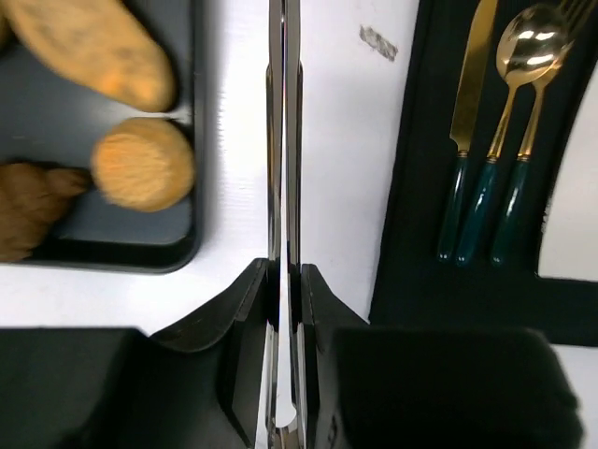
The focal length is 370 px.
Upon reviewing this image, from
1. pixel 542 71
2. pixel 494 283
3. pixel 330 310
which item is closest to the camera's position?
pixel 330 310

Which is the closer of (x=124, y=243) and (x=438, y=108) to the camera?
(x=438, y=108)

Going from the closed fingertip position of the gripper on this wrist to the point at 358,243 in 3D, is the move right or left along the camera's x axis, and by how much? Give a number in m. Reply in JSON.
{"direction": "right", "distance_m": 0.054}

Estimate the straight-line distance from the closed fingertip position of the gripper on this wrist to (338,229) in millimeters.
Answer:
148

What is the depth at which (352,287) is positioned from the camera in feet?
1.00

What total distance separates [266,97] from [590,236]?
264 mm

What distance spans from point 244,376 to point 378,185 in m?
0.21

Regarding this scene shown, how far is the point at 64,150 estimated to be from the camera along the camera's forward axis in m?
0.27

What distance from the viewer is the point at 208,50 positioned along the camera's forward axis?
0.26 metres

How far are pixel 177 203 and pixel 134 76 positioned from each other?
0.312ft

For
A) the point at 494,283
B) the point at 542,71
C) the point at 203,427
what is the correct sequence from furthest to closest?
the point at 494,283
the point at 542,71
the point at 203,427

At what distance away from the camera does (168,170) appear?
0.778 ft

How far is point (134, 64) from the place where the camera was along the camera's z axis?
0.23 m

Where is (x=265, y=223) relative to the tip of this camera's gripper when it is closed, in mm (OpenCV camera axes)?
(-20, -20, 141)

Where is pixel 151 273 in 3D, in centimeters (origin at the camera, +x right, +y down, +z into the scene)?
(-11.2, 3.5, 27.9)

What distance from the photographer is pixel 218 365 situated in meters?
0.07

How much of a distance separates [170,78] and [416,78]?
0.550 feet

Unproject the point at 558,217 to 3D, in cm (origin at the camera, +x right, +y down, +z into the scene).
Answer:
(19.1, -0.8, 26.7)

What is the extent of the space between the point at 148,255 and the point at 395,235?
0.636 feet

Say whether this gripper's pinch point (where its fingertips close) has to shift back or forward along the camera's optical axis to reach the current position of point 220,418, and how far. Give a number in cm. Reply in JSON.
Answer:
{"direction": "back", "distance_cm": 7.8}

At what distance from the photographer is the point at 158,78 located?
232 millimetres

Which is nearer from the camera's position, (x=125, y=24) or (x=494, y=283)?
(x=125, y=24)

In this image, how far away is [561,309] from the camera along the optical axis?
11.81 inches

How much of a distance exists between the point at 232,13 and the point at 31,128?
0.17 m

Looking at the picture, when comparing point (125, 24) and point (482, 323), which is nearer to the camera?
point (125, 24)

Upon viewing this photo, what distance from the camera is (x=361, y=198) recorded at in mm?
285

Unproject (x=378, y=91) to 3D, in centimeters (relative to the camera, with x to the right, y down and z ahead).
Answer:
(5.7, -9.8, 26.3)
